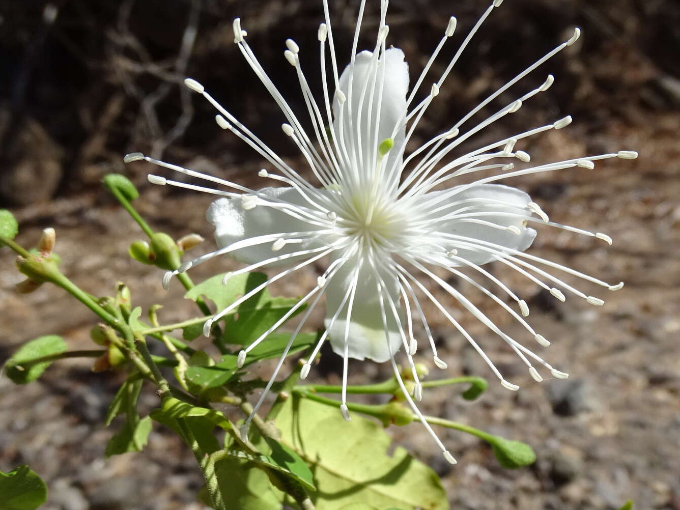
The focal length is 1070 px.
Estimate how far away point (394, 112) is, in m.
0.177
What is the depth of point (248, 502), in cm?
18.4
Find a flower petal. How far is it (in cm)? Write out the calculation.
Location: (365, 106)
Opposite edges: (362, 170), (390, 47)
Size in the image = sqrt((390 - 362)^2 + (170 - 47)^2) = 126 px
Physical size ≈ 2.1 cm
Depth = focal length * physical size / size in the image = 1070 * 2.1 / 126 = 17.8 cm
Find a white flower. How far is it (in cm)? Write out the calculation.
Location: (388, 202)
Opposite edges: (234, 23), (551, 373)
Size in the image = sqrt((551 - 234)^2 + (373 - 23)^2) = 472 px
Physical size ≈ 7.9 cm
Depth = focal length * physical size / size in the image = 1070 * 7.9 / 472 = 17.9 cm
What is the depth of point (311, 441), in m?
0.193
